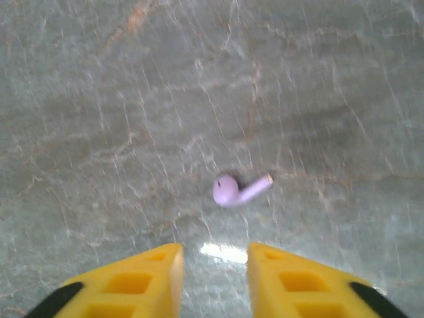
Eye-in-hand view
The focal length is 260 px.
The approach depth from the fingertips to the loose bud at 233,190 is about 4.9cm.
